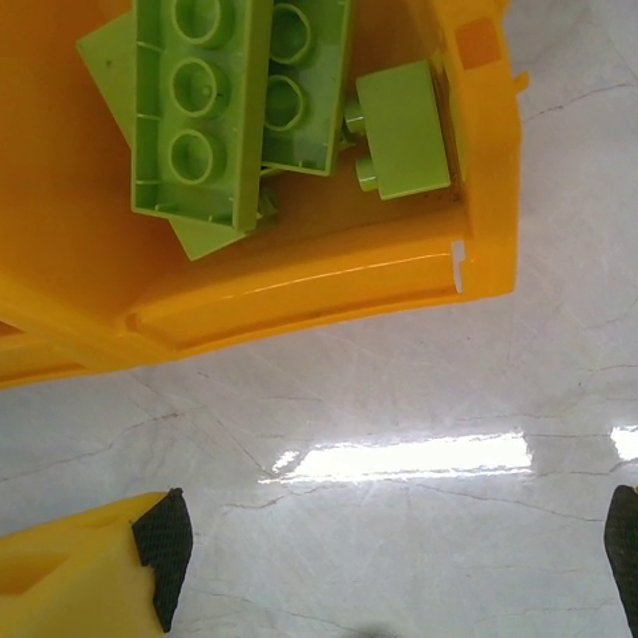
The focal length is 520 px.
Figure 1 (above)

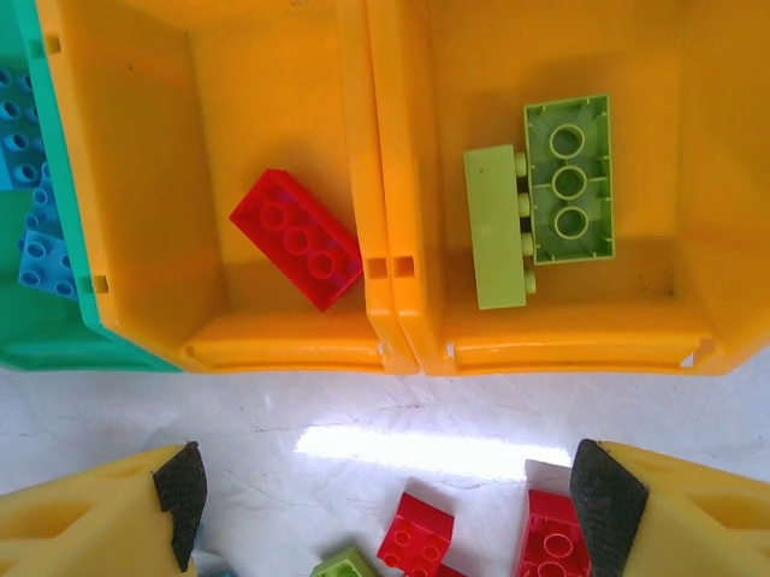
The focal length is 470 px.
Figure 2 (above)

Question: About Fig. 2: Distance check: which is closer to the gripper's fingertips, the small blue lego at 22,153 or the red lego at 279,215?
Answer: red lego

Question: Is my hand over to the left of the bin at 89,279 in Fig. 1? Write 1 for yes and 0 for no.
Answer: 0

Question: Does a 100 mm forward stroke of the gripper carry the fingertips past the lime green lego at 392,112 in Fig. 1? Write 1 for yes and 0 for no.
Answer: 1

